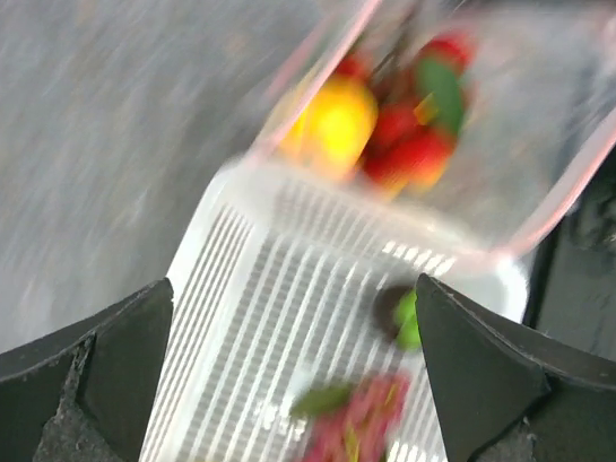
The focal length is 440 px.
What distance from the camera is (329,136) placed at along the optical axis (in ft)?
0.977

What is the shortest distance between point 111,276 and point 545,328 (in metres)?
0.438

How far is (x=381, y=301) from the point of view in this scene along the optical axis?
0.401 meters

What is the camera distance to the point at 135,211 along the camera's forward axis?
447 mm

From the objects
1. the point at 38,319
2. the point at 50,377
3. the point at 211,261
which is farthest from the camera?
the point at 38,319

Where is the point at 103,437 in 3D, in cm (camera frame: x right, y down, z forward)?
(-4.4, 4.5, 9.4)

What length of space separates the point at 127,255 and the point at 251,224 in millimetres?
134

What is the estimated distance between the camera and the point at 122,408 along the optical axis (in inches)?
4.11

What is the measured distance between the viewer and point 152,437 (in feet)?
1.235

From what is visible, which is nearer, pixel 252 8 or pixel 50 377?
pixel 50 377

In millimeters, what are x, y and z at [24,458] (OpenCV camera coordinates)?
(-44, 36, 67)

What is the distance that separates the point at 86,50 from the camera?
1.535 ft

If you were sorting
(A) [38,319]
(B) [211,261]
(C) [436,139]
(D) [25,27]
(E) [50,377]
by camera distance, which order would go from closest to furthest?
(E) [50,377]
(C) [436,139]
(B) [211,261]
(A) [38,319]
(D) [25,27]

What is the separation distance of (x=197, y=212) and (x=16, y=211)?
9.13 inches

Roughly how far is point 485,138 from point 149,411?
1.458 ft

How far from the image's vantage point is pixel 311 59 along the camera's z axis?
0.476 meters

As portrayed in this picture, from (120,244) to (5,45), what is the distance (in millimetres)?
255

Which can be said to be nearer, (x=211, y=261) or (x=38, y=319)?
(x=211, y=261)

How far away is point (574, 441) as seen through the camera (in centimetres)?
6.4

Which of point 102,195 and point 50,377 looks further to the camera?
point 102,195

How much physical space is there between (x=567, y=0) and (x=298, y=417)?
14.93 inches

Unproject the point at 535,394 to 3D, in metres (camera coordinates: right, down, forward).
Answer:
(0.038, 0.028, 0.075)

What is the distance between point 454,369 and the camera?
4.44 inches
